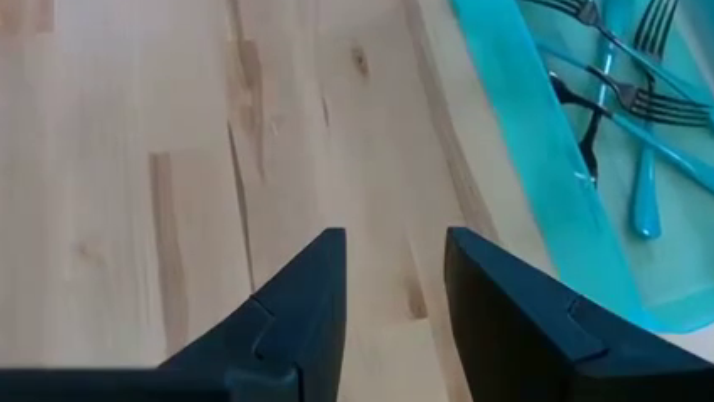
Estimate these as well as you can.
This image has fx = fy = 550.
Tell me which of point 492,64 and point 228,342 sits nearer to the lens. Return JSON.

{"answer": "point 228,342"}

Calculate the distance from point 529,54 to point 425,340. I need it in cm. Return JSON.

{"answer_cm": 15.8}

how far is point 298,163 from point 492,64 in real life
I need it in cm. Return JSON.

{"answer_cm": 13.0}

